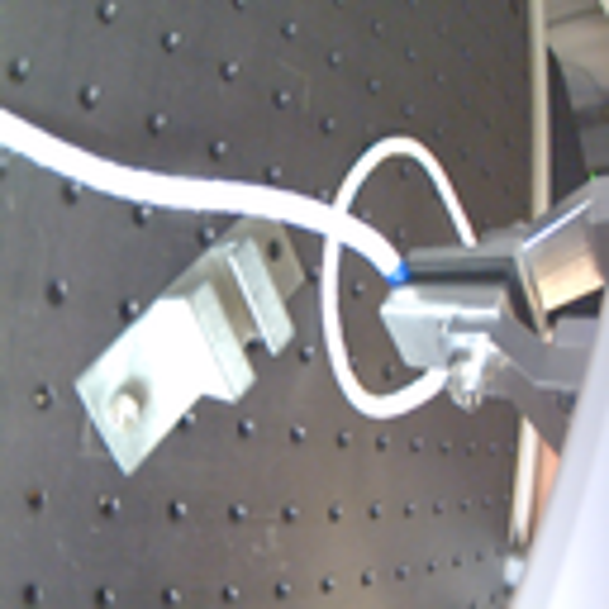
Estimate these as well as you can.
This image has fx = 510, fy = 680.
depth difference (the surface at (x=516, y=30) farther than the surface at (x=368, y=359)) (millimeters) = 95
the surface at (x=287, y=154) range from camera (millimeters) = 199
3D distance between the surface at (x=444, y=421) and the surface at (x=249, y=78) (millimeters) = 163
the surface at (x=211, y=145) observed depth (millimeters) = 181
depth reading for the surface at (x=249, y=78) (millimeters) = 189
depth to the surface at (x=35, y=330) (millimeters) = 143
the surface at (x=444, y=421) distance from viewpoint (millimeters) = 259
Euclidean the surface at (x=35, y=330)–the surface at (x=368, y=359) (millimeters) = 140
